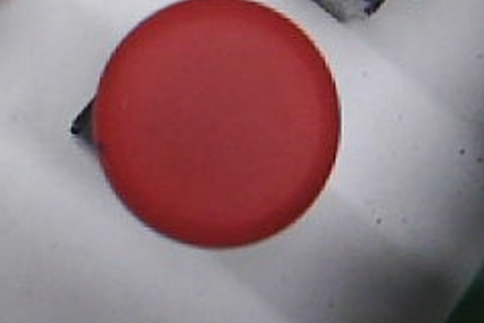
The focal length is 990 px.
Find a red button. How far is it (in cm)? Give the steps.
Position in the image: (216, 110)
Endpoints: (94, 121), (338, 121)
Span in pixels = 338 - 94 = 244 px
True span ≈ 3.7 cm
Distance from the camera = focal length × true span / span in pixels = 990 × 3.7 / 244 = 15.0 cm
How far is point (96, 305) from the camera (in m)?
0.22
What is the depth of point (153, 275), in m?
0.22
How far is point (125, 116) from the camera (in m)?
0.15
